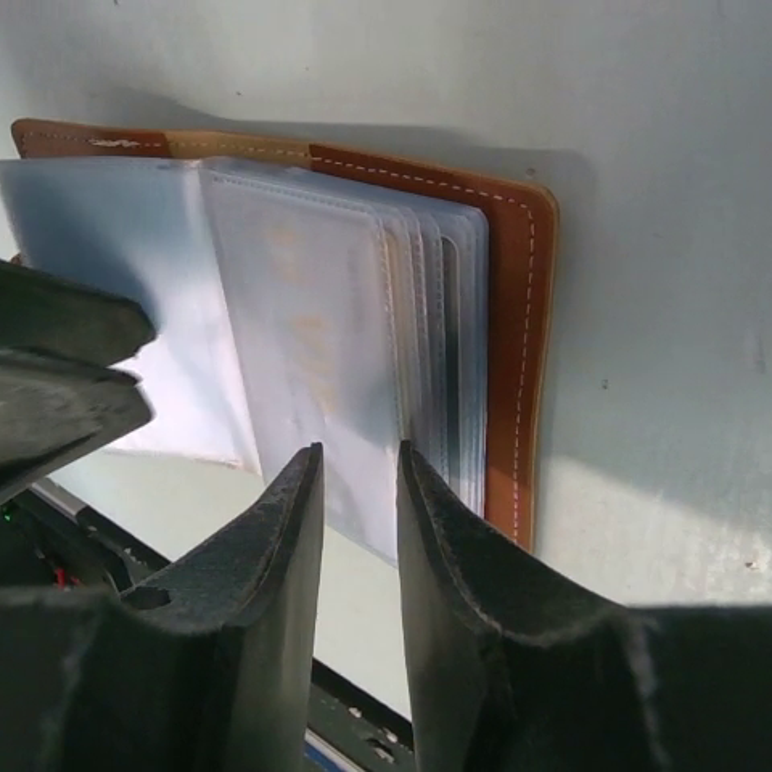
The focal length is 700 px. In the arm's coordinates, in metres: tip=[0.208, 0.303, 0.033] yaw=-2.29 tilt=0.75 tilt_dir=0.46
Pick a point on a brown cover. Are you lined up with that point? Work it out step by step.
Brown cover: pixel (518, 208)
Spot straight below the gripper: (379, 448)
Gap right in the image ~ 0.020 m
Gap up in the image ~ 0.057 m
Image right, in the arm's axes = (cos(yaw), sin(yaw)) = (cos(-2.29), sin(-2.29)) = (-0.659, -0.752)
Image up, in the arm's axes = (-sin(yaw), cos(yaw)) = (0.752, -0.659)
Move = gap right * image right + gap up * image up = 0.020 * (-0.659, -0.752) + 0.057 * (0.752, -0.659) = (0.030, -0.053) m
New position = tip + move = (0.208, 0.303) + (0.030, -0.053) = (0.238, 0.250) m
Length of the move = sqrt(0.030**2 + (-0.053)**2) = 0.061 m
Lined up (within 0.02 m)? 0.061 >= 0.02, so no
